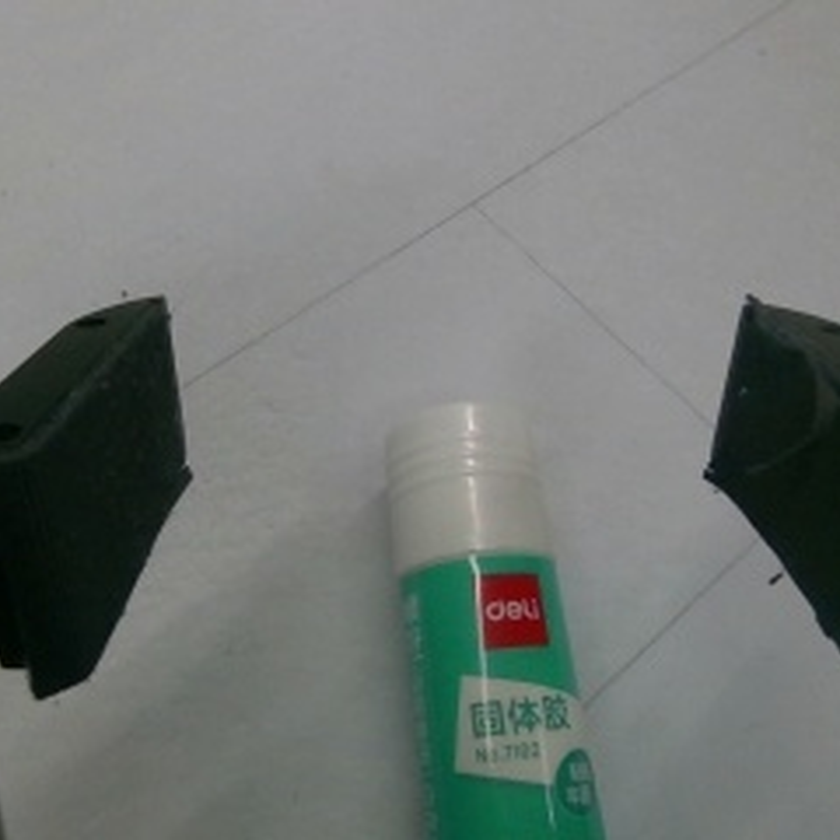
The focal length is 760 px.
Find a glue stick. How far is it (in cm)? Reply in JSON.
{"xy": [505, 754], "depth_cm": 9.8}
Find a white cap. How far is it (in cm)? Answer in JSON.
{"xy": [463, 481], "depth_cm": 11.5}
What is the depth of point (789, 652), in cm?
12.9
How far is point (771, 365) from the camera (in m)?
0.094
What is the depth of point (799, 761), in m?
0.121
